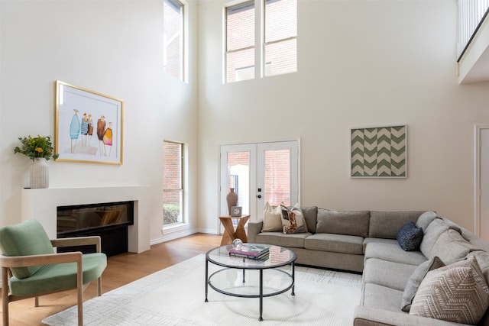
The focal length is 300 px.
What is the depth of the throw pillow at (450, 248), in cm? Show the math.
Edges: (457, 231), (429, 259)
Actual span ≈ 32.3 cm
Span in pixels = √((457 - 429)² + (259 - 231)²) = 40 px
Depth = focal length × actual span / span in pixels = 300 × 32.3 / 40 = 242.2 cm
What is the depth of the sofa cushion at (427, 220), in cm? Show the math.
Edges: (432, 211), (418, 227)
Actual span ≈ 26.5 cm
Span in pixels = √((432 - 418)² + (227 - 211)²) = 21 px
Depth = focal length × actual span / span in pixels = 300 × 26.5 / 21 = 378.6 cm
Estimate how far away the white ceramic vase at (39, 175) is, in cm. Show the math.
Edges: (39, 158), (39, 188)
Actual span ≈ 36.2 cm
Span in pixels = 188 - 158 = 30 px
Depth = focal length × actual span / span in pixels = 300 × 36.2 / 30 = 362.0 cm
